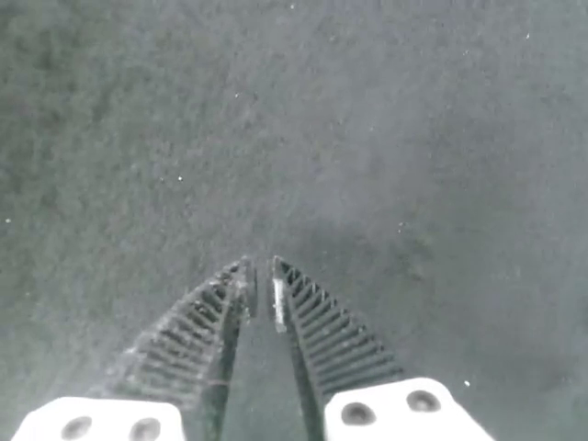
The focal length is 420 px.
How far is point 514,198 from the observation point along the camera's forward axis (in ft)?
0.639

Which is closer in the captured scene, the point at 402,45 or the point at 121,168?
the point at 121,168

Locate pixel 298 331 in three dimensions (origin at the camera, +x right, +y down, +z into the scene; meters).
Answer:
(0.002, 0.027, 0.097)

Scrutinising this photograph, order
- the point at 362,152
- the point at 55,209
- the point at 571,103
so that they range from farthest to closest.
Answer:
1. the point at 571,103
2. the point at 362,152
3. the point at 55,209

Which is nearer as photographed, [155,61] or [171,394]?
[171,394]

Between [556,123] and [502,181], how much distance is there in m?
0.042

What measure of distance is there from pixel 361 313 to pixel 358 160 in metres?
0.065

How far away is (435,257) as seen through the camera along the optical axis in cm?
18.5

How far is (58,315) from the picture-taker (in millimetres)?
150

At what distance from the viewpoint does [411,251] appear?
18.3 centimetres

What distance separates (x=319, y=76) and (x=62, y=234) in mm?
116

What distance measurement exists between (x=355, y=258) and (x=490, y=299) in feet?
0.226

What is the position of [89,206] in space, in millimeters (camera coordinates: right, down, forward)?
(-72, -3, 152)

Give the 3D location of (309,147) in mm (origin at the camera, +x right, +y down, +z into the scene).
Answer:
(8, -27, 172)

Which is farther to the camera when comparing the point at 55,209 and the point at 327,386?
the point at 55,209

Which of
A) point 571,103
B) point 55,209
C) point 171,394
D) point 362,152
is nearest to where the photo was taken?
point 171,394

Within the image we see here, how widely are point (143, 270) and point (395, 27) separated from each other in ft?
0.475

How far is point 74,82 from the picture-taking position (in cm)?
15.1

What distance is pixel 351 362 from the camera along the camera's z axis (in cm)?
8.8

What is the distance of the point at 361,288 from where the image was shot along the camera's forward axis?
17.7cm

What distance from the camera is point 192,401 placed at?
78mm

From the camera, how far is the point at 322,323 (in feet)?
0.322

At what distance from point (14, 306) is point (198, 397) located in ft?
0.342
